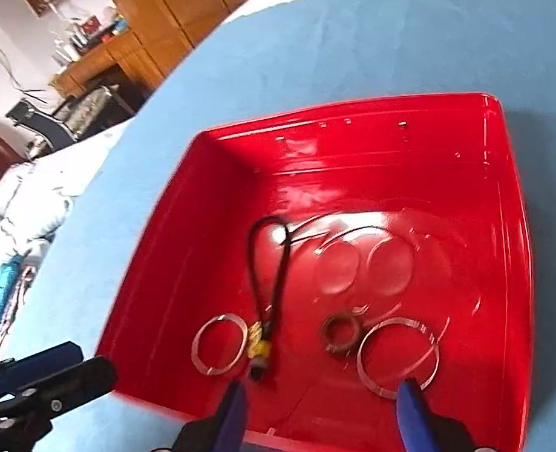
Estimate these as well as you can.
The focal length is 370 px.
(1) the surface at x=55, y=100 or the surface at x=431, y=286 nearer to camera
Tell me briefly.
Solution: The nearer one is the surface at x=431, y=286.
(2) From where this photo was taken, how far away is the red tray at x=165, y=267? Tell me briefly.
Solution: Its depth is about 10.7 inches.
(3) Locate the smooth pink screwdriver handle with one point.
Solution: I can't see the smooth pink screwdriver handle here.
